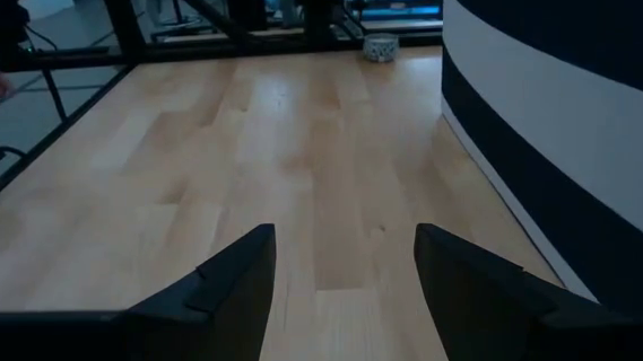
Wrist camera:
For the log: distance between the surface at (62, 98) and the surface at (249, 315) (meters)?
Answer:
0.681
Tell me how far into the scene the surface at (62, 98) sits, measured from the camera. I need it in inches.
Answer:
23.2
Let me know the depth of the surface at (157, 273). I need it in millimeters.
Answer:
288
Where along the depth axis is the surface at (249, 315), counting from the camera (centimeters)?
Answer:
7.7
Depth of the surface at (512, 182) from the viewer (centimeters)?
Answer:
30.3
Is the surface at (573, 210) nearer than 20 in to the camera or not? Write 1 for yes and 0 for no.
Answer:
1
